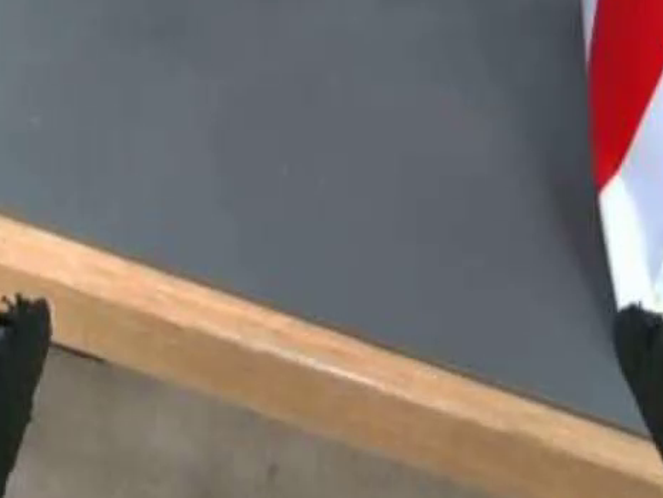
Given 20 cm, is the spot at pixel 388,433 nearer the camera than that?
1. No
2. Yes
1
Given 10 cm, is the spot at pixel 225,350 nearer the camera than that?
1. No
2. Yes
1
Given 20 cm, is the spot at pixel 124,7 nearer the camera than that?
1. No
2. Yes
1
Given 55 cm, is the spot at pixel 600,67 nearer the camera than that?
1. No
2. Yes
2
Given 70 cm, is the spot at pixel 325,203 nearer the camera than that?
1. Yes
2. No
1
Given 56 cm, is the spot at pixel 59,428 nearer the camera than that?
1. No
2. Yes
1
